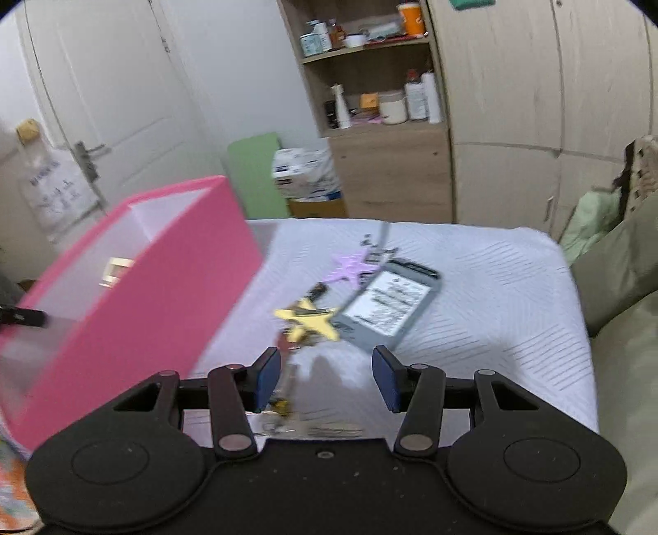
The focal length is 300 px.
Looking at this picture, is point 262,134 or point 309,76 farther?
point 262,134

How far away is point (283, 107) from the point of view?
1397 mm

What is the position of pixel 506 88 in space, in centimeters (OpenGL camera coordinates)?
(55.9, 58.5, -67.3)

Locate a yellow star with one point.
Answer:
(311,323)

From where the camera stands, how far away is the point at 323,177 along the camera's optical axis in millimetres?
1357

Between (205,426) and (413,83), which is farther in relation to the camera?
(413,83)

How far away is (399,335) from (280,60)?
4.959ft

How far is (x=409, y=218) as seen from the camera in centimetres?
118.2

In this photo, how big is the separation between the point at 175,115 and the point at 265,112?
1.728ft

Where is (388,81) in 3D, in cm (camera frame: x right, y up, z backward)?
(27.1, 82.4, -106.0)

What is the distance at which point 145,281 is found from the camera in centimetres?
20.4

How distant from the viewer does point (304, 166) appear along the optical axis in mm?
1325

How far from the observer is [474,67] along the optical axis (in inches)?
26.42

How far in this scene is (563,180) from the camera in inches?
30.54

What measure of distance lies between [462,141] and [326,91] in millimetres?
580

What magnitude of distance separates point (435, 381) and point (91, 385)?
21.2 cm

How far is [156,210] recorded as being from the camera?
351mm

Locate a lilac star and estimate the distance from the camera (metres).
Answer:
(352,265), 0.293 metres

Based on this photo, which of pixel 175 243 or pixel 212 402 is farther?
pixel 175 243
